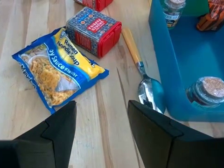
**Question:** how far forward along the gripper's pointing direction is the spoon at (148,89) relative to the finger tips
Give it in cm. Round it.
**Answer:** Approx. 13 cm.

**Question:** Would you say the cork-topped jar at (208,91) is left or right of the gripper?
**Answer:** Right.

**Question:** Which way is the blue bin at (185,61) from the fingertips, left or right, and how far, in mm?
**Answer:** 162 mm to the right.

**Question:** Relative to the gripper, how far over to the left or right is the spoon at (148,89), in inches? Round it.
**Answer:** 3 in to the right.

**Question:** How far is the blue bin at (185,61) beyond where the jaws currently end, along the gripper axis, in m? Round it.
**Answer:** Approx. 0.18 m.

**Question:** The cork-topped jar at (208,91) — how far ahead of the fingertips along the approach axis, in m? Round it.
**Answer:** Approx. 0.07 m.

